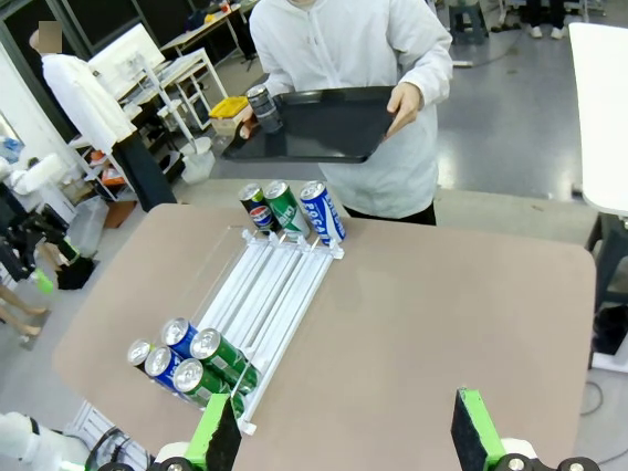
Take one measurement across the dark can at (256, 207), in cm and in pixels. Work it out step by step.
Physical span ~ 10.5 cm
Edges: (246, 186), (269, 231)
Span in the image = sqrt((269 - 246)**2 + (231 - 186)**2) = 51 px
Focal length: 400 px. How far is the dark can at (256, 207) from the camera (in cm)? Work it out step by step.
Distance = focal length * physical span / span in the image = 400 * 10.5 / 51 = 82.4 cm
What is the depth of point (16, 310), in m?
2.78
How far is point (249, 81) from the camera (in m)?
3.94
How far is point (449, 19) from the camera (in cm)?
373.0
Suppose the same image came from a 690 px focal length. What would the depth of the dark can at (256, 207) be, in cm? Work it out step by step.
Distance = focal length * physical span / span in the image = 690 * 10.5 / 51 = 142.1 cm
